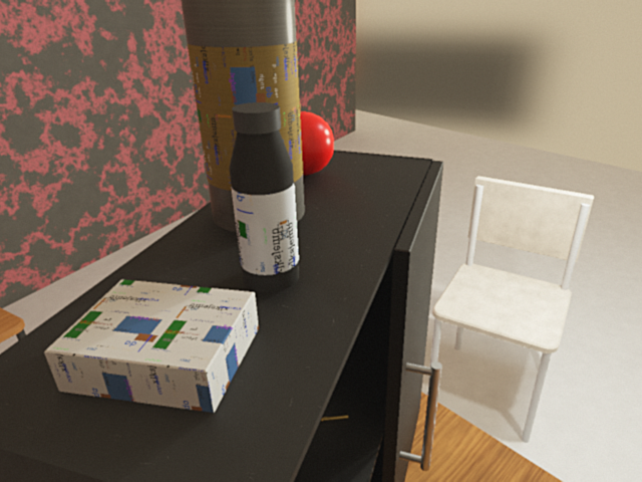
For this photo, is the box seen at (156, 344) or the bottle seen at (264, 199) closer to the camera? -> The box
From the camera's point of view, is point (165, 334) or point (519, 413) farther away? -> Point (519, 413)
Tell which is farther away: point (247, 63) or point (548, 360). -> Point (548, 360)
Report the depth value at point (397, 436). -> About 0.502 metres
Work out how far point (253, 422) is from the camera's viewpoint. -> About 0.246 metres
What's the distance to point (416, 178) from the camera position? -> About 0.545 metres
